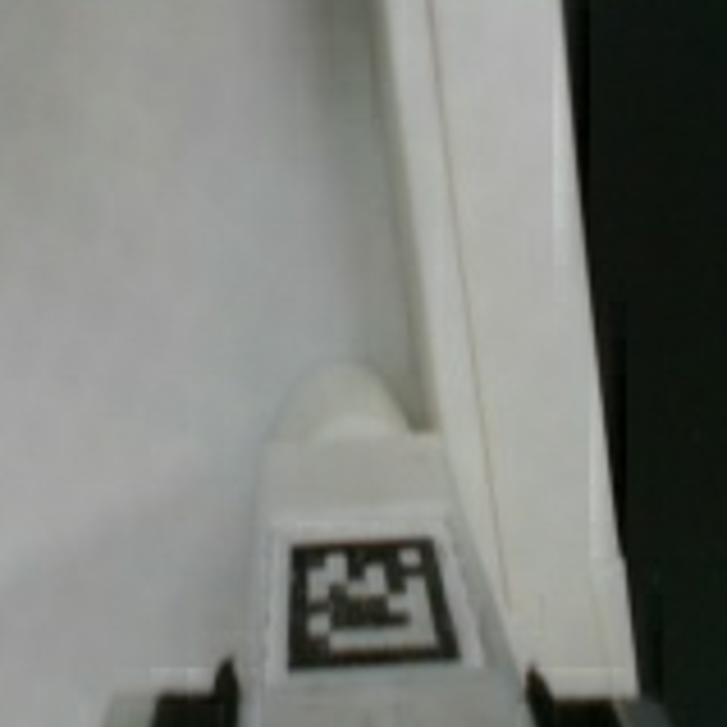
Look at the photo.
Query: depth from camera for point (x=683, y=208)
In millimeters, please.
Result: 152
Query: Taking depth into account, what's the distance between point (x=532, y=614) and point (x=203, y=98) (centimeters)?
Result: 8.2
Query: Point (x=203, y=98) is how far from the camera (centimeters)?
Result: 13.8
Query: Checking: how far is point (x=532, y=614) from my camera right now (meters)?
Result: 0.131
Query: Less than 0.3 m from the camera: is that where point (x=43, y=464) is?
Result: Yes
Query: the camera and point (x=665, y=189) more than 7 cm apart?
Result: Yes
